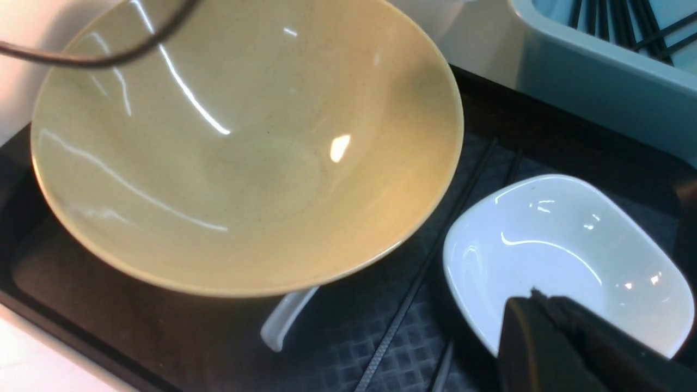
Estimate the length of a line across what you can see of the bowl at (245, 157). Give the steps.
Physical size: about 19.6 cm
Edges: (31, 148), (460, 148)
Size in pixels = 460 - 31 = 429 px
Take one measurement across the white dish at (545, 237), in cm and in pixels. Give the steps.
Physical size: about 13.8 cm
Edges: (443, 264), (675, 267)
Size in pixels = sqrt((675 - 443)^2 + (267 - 264)^2) = 232 px
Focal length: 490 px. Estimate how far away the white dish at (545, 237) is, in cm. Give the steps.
Distance from the camera = focal length * physical size / size in pixels = 490 * 13.8 / 232 = 29.1 cm
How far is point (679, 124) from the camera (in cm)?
33.1
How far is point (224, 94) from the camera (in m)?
0.331
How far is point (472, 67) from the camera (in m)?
0.422
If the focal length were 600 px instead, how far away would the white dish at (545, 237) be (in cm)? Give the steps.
Distance from the camera = focal length * physical size / size in pixels = 600 * 13.8 / 232 = 35.7 cm
